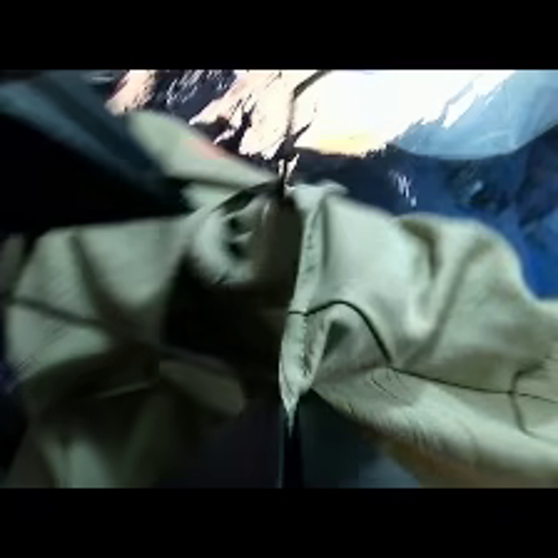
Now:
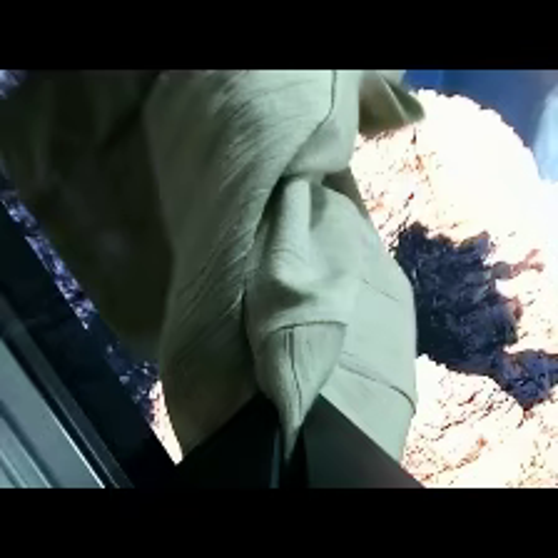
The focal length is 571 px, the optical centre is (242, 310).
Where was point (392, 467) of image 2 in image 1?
on the gripper
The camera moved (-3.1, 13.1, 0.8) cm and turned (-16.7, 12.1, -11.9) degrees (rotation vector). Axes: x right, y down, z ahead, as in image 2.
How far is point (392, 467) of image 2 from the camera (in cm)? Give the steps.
Same point in image 1: it moves with the camera, so can't triangulate
Estimated depth ≈ 11.0 cm
